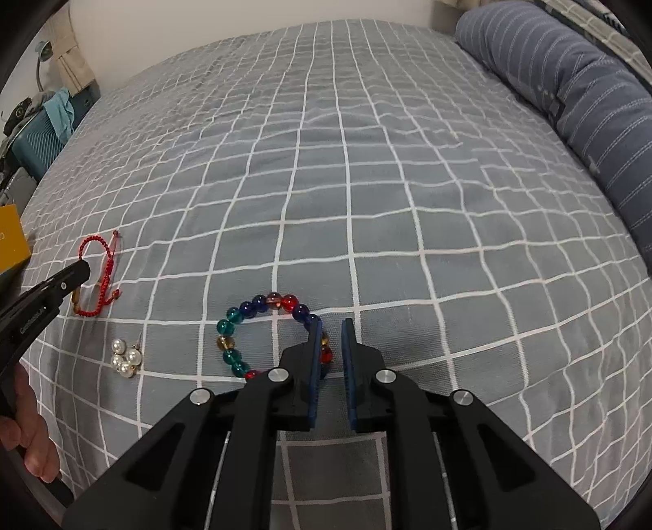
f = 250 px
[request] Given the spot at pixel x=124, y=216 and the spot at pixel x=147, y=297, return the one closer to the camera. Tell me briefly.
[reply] That's the spot at pixel x=147, y=297.
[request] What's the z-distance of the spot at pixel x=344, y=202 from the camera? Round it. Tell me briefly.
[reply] It's 0.19 m away.
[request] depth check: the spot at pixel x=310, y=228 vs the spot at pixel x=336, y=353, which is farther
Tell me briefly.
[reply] That would be the spot at pixel x=310, y=228.
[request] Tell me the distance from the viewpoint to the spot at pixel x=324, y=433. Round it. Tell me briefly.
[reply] 0.11 m, roughly.
